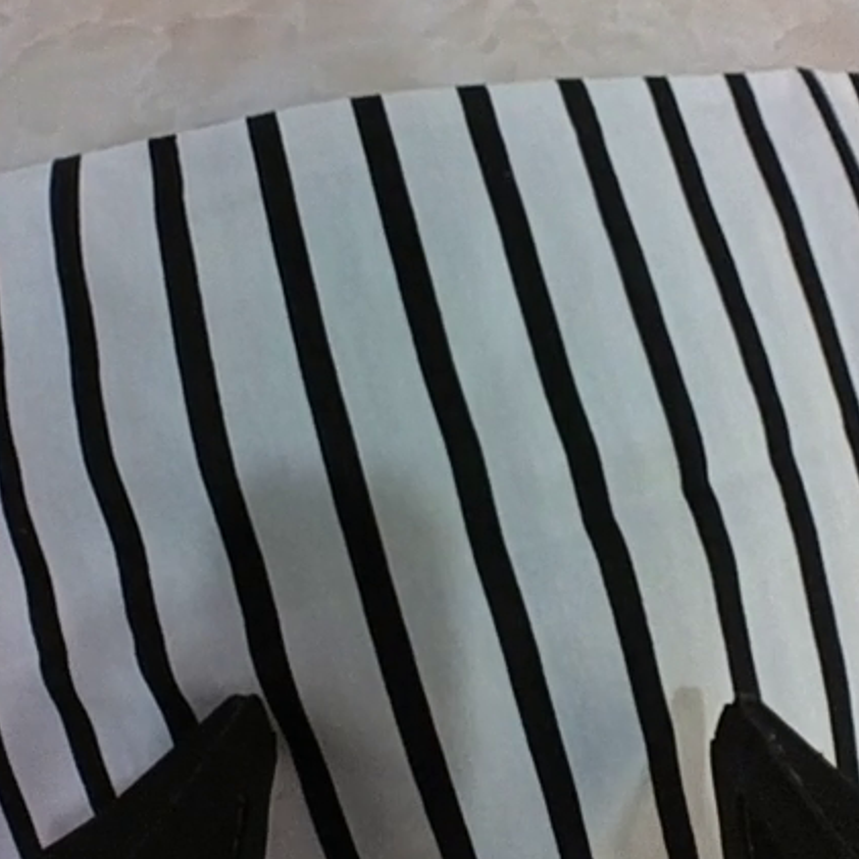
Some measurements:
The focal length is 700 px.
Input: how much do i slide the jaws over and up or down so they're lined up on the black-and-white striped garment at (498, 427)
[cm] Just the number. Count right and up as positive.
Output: (0.1, 3.3)
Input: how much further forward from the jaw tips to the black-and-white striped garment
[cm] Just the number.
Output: 3.6
